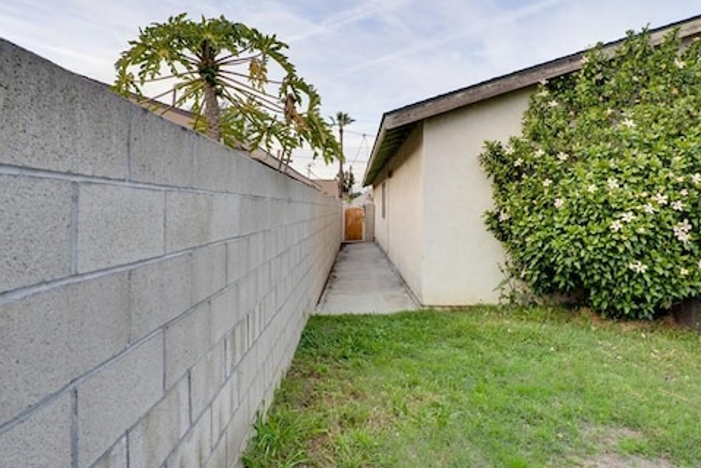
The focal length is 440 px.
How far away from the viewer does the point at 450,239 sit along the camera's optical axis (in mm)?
6607

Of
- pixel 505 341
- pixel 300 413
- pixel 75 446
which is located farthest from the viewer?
pixel 505 341

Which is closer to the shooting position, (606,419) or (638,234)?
(606,419)

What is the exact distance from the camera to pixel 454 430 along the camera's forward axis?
9.50 ft

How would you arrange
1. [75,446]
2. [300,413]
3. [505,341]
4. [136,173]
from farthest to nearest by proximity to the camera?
[505,341] → [300,413] → [136,173] → [75,446]

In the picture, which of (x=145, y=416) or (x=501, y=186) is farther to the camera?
(x=501, y=186)

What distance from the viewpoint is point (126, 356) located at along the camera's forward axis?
126 cm

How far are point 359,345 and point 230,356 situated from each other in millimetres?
2494

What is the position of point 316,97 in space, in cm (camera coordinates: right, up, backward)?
(-26, 105, -333)

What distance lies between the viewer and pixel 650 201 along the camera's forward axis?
16.6 ft

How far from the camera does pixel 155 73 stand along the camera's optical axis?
3066mm

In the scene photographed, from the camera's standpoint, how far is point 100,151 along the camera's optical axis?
111 centimetres

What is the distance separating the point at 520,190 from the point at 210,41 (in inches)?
180

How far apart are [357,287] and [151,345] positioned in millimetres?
6981

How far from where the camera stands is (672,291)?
16.9 feet

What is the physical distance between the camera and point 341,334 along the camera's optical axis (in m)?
5.01

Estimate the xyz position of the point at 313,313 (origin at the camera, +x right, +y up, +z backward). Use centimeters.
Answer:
(-49, -107, -613)

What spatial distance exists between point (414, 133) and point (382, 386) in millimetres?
5011

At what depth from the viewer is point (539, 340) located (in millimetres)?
4918

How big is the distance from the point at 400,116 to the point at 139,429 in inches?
222

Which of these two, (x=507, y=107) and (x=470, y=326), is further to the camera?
(x=507, y=107)

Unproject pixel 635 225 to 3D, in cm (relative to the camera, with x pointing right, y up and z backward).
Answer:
(332, 10, -511)

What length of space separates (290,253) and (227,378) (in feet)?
6.90
